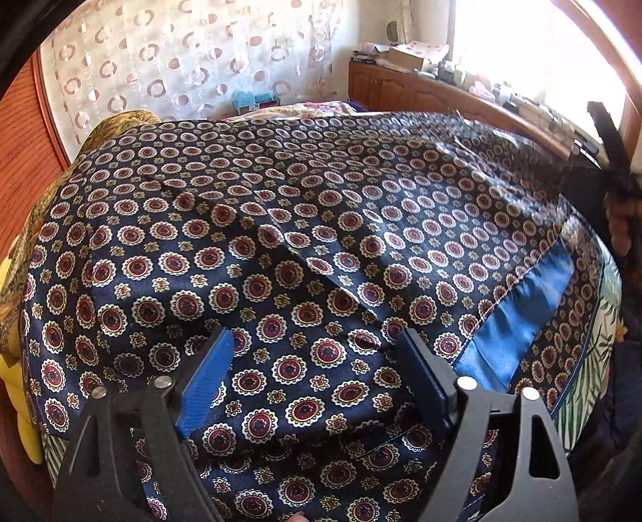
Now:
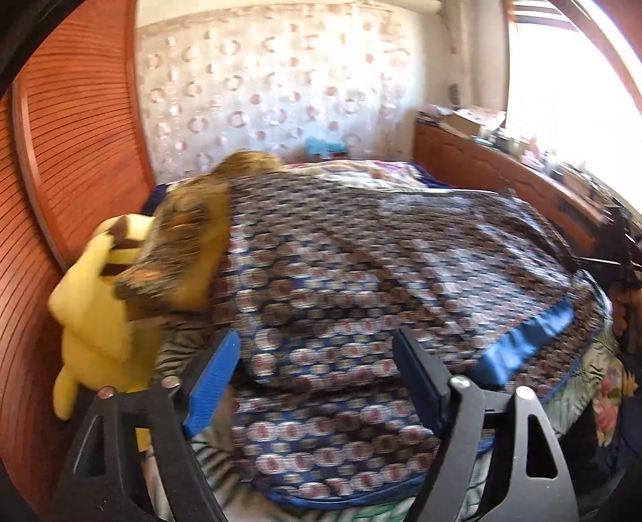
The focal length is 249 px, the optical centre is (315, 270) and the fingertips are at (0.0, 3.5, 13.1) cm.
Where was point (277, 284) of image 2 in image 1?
[81, 303]
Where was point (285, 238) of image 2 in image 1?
[96, 222]
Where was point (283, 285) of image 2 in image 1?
[84, 304]
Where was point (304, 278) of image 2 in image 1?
[113, 283]
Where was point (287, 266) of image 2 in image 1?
[94, 268]
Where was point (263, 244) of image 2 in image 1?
[72, 241]
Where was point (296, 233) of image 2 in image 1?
[118, 207]
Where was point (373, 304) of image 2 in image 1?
[237, 303]
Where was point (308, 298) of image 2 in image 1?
[122, 317]
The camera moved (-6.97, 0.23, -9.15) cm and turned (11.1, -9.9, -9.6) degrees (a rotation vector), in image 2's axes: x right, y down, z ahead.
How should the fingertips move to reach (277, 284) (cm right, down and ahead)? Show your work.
Match in image 1: (81, 303)
Lens distortion: too large to triangulate
Estimated depth ≈ 19.4 cm
Right of the camera = (x - centre x) · depth / focal length = (277 - 315) · 19.4 / 249 = -3.0 cm
Down from the camera = (y - centre y) · depth / focal length = (284 - 270) · 19.4 / 249 = 1.1 cm
From the fingertips = (right, down, depth) - fingertips = (-3.0, 1.1, 19.4) - (0.0, 3.5, 13.1) = (-3.0, -2.4, 6.3) cm
Is that point where the fingertips would close? no
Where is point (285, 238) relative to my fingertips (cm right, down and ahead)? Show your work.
Match in image 1: (96, 222)
Lens distortion: too large to triangulate
Estimated depth ≈ 22.4 cm
Right of the camera = (x - centre x) · depth / focal length = (285 - 315) · 22.4 / 249 = -2.7 cm
Down from the camera = (y - centre y) · depth / focal length = (238 - 270) · 22.4 / 249 = -2.9 cm
From the fingertips = (right, down, depth) - fingertips = (-2.7, -2.9, 22.4) - (0.0, 3.5, 13.1) = (-2.7, -6.4, 9.3) cm
Is that point where the fingertips would close? no
